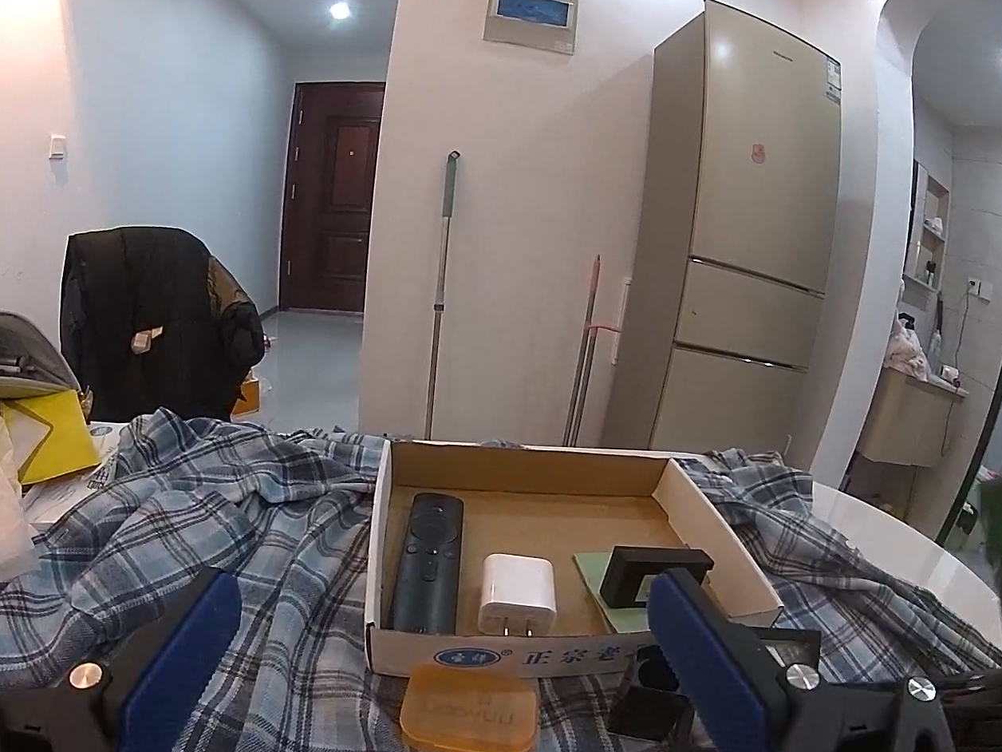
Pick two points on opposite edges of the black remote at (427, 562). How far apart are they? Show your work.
True size ≈ 3.6 cm
Edges: (399, 561), (458, 565)
Size in the image = √((458 - 399)² + (565 - 561)²) = 59 px
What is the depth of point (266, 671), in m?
0.194
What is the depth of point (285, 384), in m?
2.672
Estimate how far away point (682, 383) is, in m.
1.313
